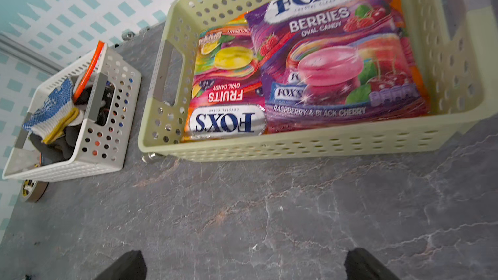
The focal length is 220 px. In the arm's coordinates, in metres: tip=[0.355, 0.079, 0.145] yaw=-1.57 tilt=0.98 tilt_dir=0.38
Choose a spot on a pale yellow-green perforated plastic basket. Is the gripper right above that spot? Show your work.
Pale yellow-green perforated plastic basket: at (309, 149)
Going straight down, the gripper lands at: (317, 258)
Error right in the picture ~ 0.010 m (measured in the arm's xy plane; from this camera angle, the point appears left of the landing spot)
Error up in the picture ~ 0.088 m
Picture right, in the arm's axes = (cos(yaw), sin(yaw)) = (cos(-1.57), sin(-1.57)) = (0.001, -1.000)
Picture up, in the arm's axes = (-sin(yaw), cos(yaw)) = (1.000, 0.001)
Move = error right * picture right + error up * picture up = 0.010 * (0.001, -1.000) + 0.088 * (1.000, 0.001) = (0.088, -0.010) m
New position = tip + move = (0.355, 0.079) + (0.088, -0.010) = (0.443, 0.069) m
Length of the move = sqrt(0.088**2 + (-0.010)**2) = 0.089 m
Lined up (within 0.02 m)? 0.089 >= 0.02, so no
